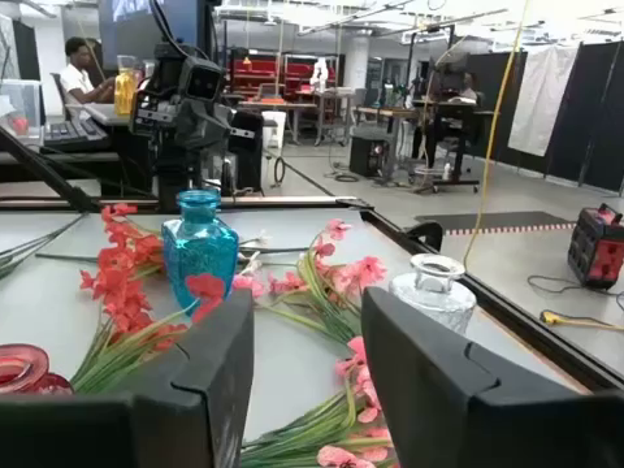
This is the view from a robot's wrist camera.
1. In a nearest-first ordering of the red vase @ (7, 369) and the pink flower @ (336, 228) by distance from the camera, would placing the pink flower @ (336, 228) first be wrong or correct?
wrong
2. If the robot collected items in top-down order as shown in the photo, which of the pink flower @ (336, 228) or the red vase @ (7, 369) would be collected later?
the red vase
3. A list sorted from nearest to farthest from the camera puts the red vase @ (7, 369) before the pink flower @ (336, 228). Is that order correct or wrong?
correct
4. If I want a cropped picture showing the pink flower @ (336, 228) without the red vase @ (7, 369), should I cut from the right or left side?
left
